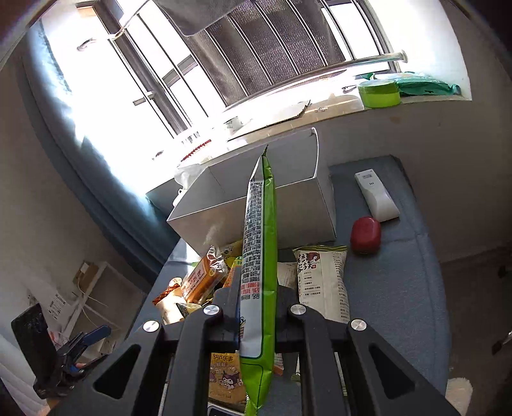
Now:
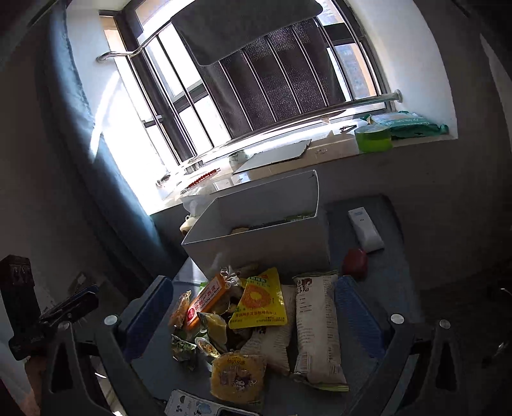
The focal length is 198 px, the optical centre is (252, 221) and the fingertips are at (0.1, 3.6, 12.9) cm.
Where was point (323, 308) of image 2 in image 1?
[335, 292]
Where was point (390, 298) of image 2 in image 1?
[408, 277]
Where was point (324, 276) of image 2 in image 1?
[333, 251]
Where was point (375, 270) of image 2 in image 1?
[390, 243]
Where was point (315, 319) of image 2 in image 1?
[325, 304]
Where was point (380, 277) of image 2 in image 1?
[396, 251]
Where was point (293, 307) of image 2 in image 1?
[294, 289]
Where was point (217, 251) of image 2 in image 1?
[210, 223]
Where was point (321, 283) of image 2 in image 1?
[331, 260]
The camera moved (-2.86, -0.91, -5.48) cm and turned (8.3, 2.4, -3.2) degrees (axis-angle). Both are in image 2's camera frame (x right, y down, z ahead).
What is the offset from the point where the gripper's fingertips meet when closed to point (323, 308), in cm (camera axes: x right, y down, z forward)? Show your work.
In image 1: (335, 292)
Lens distortion: too large to triangulate
Depth ≈ 23.5 cm
Right of the camera ≈ 9.6 cm
Down from the camera ≈ 11.8 cm
Offset = (right, down, depth) - fingertips = (9.6, 11.8, 23.5) - (0.1, 3.6, 12.9) = (9.5, 8.2, 10.6) cm
Would closing now pinch that exact spot? no
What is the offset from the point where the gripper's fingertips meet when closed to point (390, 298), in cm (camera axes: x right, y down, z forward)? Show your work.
In image 1: (408, 277)
Lens distortion: too large to triangulate
Depth ≈ 23.3 cm
Right of the camera ≈ 21.4 cm
Down from the camera ≈ 11.9 cm
Offset = (right, down, depth) - fingertips = (21.4, 11.9, 23.3) - (0.1, 3.6, 12.9) = (21.3, 8.3, 10.4) cm
Would closing now pinch that exact spot? no
